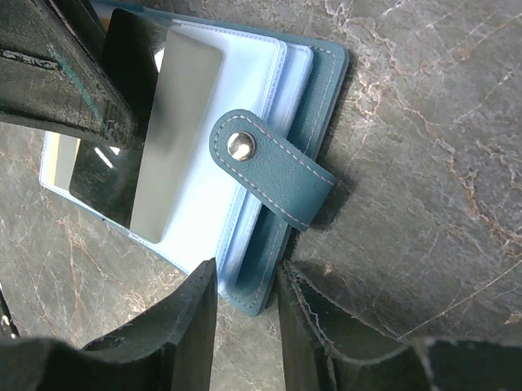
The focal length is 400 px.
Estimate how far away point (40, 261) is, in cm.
24.8
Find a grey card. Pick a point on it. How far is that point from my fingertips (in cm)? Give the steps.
Where the fingertips would meet: at (246, 268), depth ≈ 15.0 cm
Grey card: at (191, 57), depth ≈ 15.5 cm
Ahead = object depth − fingertip depth = 15.5 − 15.0 = 0.5 cm
Right of the fingertips ≈ -2.1 cm
Down from the fingertips ≈ -8.1 cm
Straight-line distance = √(ahead² + right² + down²) = √(0.5² + (-2.1)² + (-8.1)²) = 8.4 cm
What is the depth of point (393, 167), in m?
0.129
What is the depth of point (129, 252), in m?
0.202
